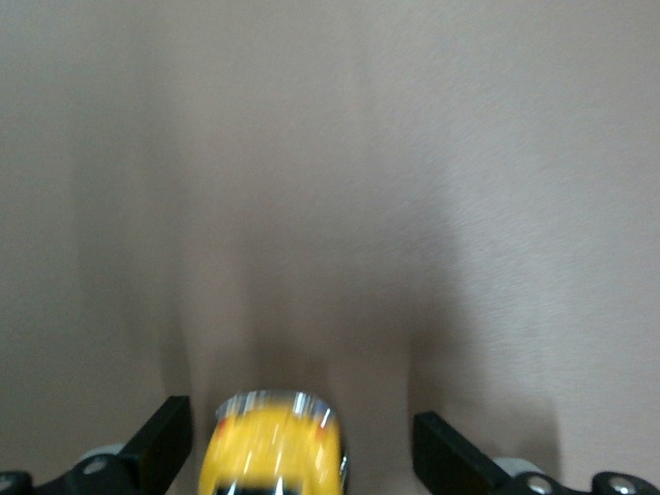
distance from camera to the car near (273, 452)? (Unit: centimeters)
11.4 centimeters
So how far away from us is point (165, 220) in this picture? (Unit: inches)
5.9 inches
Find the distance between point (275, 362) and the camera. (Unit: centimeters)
14.2 centimeters
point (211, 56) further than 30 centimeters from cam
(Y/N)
N
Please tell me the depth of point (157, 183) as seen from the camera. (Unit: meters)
0.152 meters
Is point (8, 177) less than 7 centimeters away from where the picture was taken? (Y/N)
N
